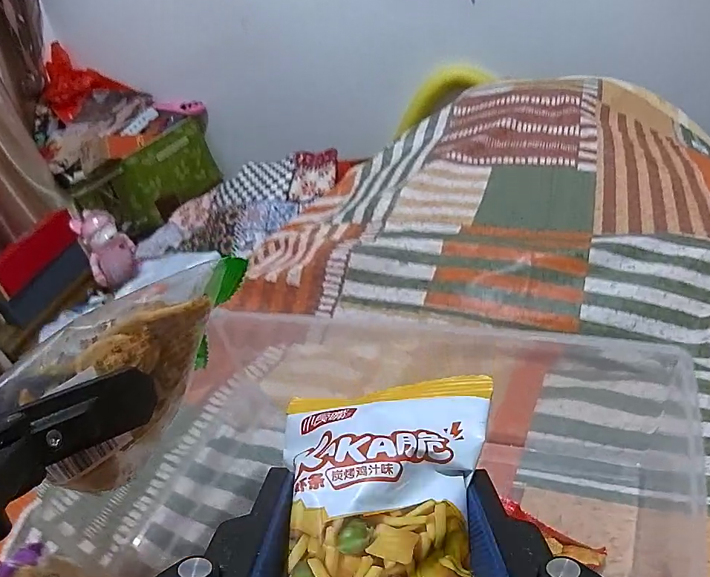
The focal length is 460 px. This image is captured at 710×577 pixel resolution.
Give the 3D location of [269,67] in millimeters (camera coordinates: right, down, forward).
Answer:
(-310, -821, 1529)

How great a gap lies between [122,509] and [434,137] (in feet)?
1.725

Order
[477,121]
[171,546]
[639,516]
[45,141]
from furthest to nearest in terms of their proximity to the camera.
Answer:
[45,141]
[477,121]
[171,546]
[639,516]

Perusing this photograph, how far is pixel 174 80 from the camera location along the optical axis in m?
1.661

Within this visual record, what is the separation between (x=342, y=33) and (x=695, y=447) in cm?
156.3

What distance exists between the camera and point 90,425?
11.1cm

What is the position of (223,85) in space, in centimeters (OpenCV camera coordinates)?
(-50.9, -81.1, 162.5)

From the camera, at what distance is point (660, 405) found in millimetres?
207

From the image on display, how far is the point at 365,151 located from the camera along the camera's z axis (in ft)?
5.382

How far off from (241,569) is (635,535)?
0.176 m

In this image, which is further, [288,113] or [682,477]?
[288,113]

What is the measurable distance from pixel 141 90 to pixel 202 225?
1122 mm

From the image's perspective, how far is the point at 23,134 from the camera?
1.404m

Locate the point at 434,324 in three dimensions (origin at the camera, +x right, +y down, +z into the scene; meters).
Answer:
(0.059, 0.026, 0.338)

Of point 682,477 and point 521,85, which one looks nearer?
point 682,477

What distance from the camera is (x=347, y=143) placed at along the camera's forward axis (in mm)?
1642

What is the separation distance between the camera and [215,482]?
0.247 m

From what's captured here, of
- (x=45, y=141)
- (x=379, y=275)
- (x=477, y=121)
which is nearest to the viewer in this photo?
(x=379, y=275)

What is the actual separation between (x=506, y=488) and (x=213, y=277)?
0.530ft

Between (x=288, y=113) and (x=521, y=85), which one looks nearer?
(x=521, y=85)

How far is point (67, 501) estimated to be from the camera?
0.253 m

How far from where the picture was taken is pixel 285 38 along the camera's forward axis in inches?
56.94

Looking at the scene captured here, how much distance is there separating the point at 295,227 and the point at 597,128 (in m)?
0.378
